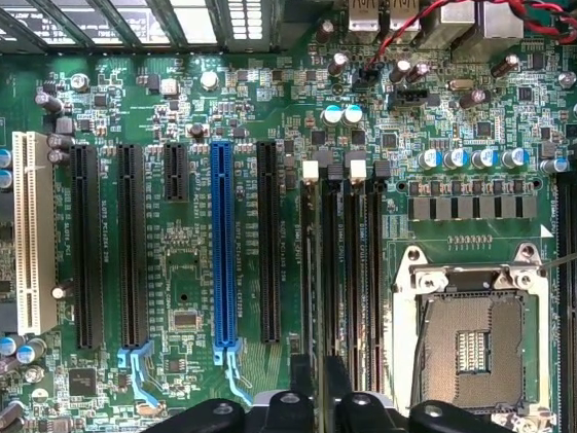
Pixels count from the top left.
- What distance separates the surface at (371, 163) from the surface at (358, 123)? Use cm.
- 1.9 centimeters
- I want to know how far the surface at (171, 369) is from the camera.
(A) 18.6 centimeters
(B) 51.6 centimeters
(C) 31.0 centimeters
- A
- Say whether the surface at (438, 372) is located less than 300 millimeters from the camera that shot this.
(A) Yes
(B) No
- A
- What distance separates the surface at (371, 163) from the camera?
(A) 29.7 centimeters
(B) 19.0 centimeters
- B
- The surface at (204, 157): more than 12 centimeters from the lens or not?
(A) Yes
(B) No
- A
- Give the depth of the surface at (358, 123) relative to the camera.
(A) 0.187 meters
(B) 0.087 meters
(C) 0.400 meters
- A
